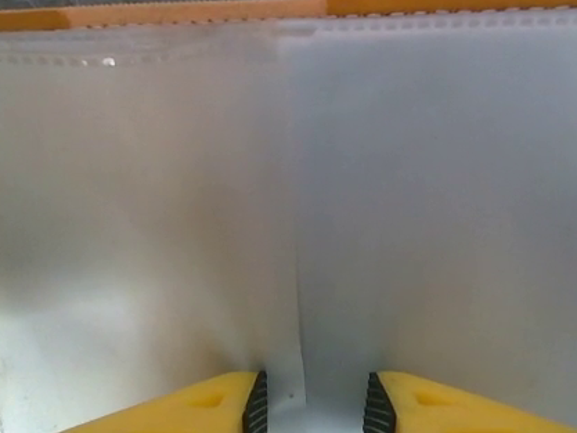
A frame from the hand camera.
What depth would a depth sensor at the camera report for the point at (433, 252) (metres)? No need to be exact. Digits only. 0.08
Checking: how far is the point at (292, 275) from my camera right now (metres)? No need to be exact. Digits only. 0.09
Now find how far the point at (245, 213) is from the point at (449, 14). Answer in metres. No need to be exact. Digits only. 0.04
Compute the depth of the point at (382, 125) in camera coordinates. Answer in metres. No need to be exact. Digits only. 0.08
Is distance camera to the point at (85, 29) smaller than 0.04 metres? No
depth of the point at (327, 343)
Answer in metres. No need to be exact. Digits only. 0.09
